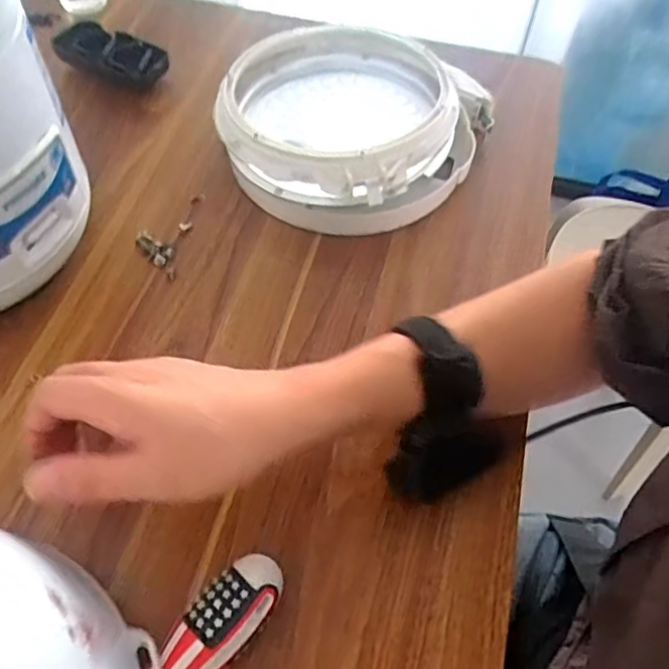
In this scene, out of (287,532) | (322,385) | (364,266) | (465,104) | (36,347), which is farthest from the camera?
(465,104)

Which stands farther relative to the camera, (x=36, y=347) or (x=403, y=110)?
(x=403, y=110)

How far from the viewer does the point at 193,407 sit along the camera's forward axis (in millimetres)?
307

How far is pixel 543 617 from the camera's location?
491 millimetres

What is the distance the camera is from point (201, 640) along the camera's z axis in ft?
1.038

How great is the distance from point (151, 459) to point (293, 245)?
0.253m

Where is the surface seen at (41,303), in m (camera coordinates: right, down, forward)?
(-0.216, -0.023, 0.470)

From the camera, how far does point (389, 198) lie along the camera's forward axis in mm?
488

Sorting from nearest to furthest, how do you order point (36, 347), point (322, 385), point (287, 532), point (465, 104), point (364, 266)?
1. point (322, 385)
2. point (287, 532)
3. point (36, 347)
4. point (364, 266)
5. point (465, 104)

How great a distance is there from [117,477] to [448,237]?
0.347m

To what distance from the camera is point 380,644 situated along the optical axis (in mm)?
347

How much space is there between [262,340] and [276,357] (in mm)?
17

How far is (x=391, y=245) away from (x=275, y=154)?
0.116 metres

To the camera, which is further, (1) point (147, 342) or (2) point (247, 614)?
(1) point (147, 342)

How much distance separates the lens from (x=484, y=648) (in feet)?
1.144

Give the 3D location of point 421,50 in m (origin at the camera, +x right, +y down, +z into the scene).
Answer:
(0.081, -0.262, 0.586)

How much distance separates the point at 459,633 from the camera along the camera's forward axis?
352 mm

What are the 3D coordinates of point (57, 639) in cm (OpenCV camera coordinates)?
(-10.8, 11.9, 24.7)

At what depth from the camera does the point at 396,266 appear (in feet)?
1.654

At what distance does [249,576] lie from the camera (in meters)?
0.336

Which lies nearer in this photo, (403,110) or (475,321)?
(475,321)

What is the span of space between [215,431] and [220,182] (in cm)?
31.2

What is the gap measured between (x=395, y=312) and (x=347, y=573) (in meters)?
0.201
